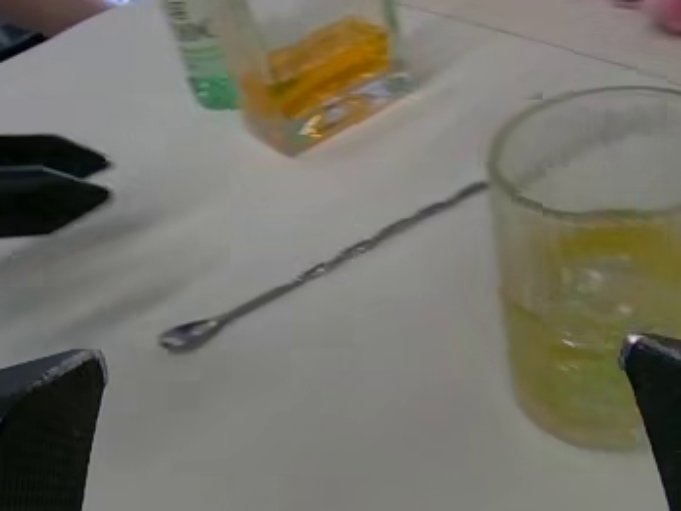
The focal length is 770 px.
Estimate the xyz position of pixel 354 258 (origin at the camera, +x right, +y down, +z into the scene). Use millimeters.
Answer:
(6, 2, 351)

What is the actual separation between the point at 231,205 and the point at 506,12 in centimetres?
23.8

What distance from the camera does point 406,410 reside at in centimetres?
27.6

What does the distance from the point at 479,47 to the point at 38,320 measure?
30.8 cm

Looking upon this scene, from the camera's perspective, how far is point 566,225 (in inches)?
7.90

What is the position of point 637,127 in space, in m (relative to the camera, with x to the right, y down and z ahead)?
(0.089, -0.038, 0.240)

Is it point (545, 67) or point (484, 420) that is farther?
point (545, 67)

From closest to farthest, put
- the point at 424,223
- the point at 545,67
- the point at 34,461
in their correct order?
the point at 34,461 → the point at 424,223 → the point at 545,67

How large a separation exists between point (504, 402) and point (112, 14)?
23.12 inches

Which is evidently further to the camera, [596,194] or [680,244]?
[596,194]

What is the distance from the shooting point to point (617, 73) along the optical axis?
0.43 meters

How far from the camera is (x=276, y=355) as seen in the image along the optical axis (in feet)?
1.02

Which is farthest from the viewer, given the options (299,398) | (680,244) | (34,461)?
(299,398)

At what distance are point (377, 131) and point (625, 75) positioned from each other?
0.13 meters

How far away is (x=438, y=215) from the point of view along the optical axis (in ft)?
1.19

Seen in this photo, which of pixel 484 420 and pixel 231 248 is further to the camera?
pixel 231 248

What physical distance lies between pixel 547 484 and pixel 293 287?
0.14m

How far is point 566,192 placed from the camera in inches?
9.83

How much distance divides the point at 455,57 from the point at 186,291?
23.7 cm

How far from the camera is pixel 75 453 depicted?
0.287ft

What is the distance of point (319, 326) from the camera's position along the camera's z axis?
0.32m

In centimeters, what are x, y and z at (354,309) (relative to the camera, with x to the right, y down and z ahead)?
(0.5, 2.3, 32.4)

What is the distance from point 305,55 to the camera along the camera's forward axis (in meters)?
0.42
